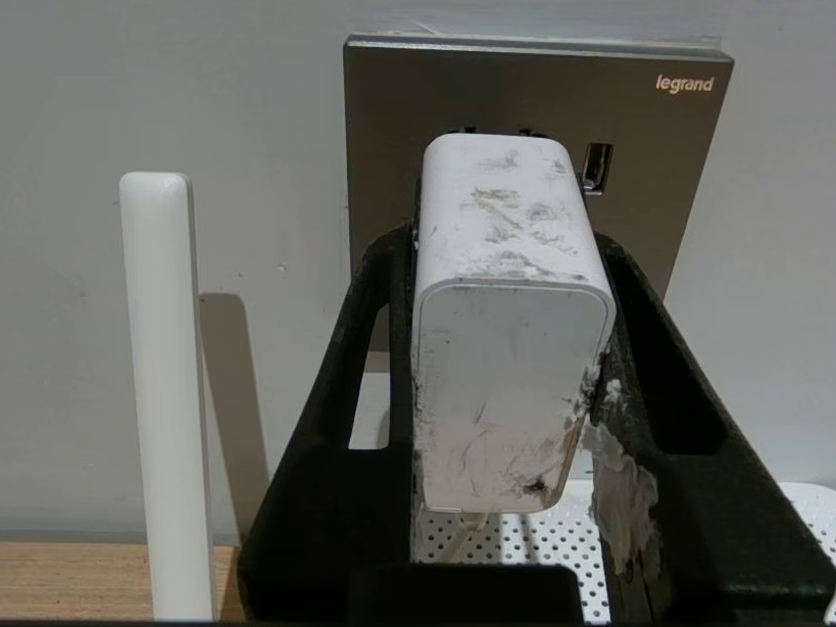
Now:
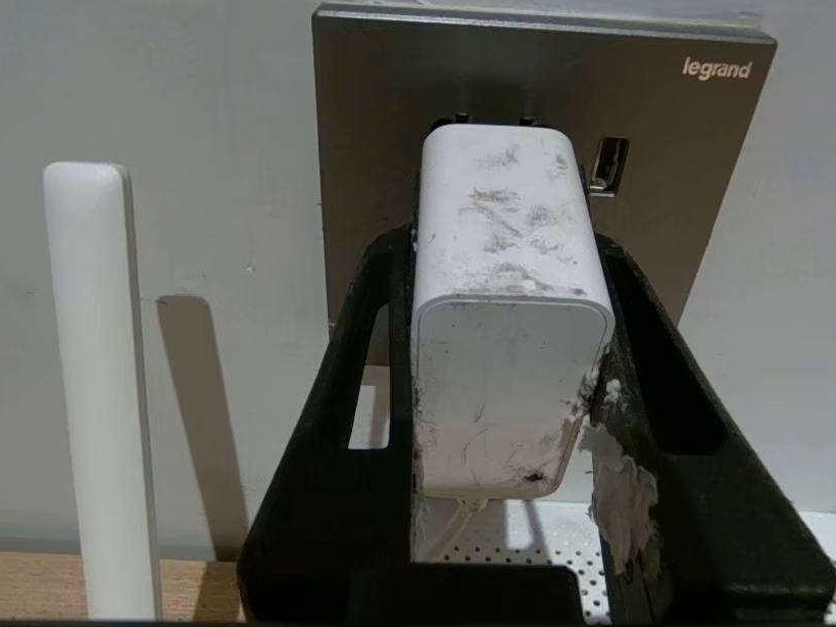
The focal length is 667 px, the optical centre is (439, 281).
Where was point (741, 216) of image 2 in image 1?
[712, 211]
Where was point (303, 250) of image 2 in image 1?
[329, 250]
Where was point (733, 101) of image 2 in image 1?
[699, 111]
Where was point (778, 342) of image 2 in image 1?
[750, 324]
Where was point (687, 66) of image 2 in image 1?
[659, 82]
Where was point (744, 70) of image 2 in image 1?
[708, 85]
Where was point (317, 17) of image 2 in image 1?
[347, 47]
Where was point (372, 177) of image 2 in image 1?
[392, 182]
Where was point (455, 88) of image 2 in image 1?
[464, 104]
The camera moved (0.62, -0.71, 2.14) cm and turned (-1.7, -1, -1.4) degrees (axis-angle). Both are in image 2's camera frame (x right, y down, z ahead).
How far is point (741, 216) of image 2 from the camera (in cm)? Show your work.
Match in image 1: (712, 211)
Lens distortion: small
With the camera's turn undone = (712, 211) rotated by (1.7, 1, 1.4) degrees = (729, 197)
Disparity in y = 197 − 216 = -19 px
Pixels from centre = 197 − 281 = -84 px
Depth = (focal length × move down − pixels from centre × move ahead) / disparity = (667 × (-0.71) − (-84) × 2.14) / (-19) = (-473.57 − (-179.76)) / (-19) = -293.81 / (-19) = 15.5 cm
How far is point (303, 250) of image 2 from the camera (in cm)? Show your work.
Match in image 1: (329, 250)
Lens distortion: small
With the camera's turn undone = (329, 250) rotated by (1.7, 1, 1.4) degrees = (342, 228)
Disparity in x = 342 − 303 = 39 px
Pixels from centre = 342 − 439 = -97 px
Depth = (focal length × move right − pixels from centre × move ahead) / disparity = (667 × 0.62 − (-97) × 2.14) / 39 = (413.54 − (-207.58)) / 39 = 621.12 / 39 = 15.9 cm
